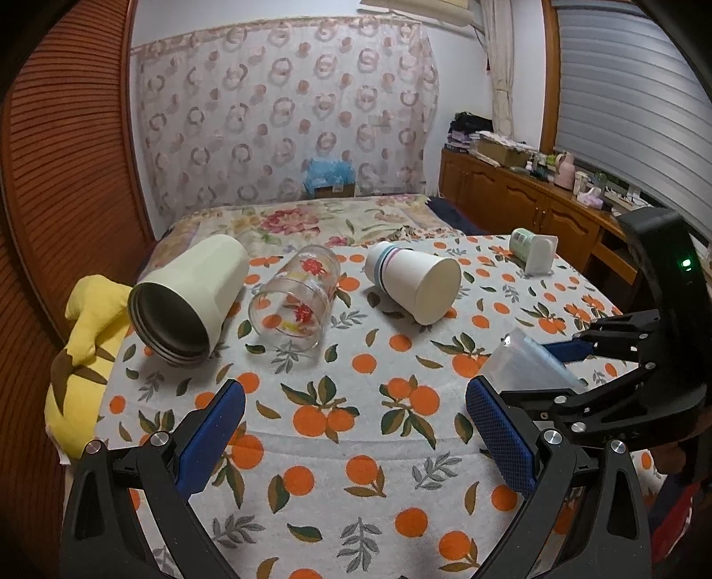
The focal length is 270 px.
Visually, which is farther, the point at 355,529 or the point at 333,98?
the point at 333,98

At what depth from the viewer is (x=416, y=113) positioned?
1758 mm

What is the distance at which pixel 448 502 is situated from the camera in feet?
0.45

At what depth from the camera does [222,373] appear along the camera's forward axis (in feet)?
0.71

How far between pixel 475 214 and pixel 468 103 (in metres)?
1.09

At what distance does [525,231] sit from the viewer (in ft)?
1.19

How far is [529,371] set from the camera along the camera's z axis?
143 millimetres

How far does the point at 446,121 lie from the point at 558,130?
96.5 centimetres

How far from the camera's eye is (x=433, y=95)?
168.8 cm

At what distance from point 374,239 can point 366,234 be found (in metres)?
0.06

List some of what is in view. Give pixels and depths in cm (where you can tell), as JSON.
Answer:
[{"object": "wooden cabinet", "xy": [511, 200], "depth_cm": 144.3}, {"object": "cream tumbler", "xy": [189, 295], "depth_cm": 18.1}, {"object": "green roll", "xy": [534, 249], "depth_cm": 33.4}, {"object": "yellow plush toy", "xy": [84, 356]}, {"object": "white paper cup", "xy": [416, 280], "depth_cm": 23.5}, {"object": "flowered glass", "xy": [295, 295]}]

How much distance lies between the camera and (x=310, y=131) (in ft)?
5.70

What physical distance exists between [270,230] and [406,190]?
1460 millimetres

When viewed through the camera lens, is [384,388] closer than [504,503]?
No

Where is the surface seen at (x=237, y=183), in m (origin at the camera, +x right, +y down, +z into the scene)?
(-0.903, -0.909, 1.809)

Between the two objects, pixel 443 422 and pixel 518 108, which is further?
pixel 518 108

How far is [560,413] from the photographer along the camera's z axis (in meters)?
0.11

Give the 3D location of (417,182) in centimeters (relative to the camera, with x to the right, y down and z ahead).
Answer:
(52.4, -101.7, 212.3)
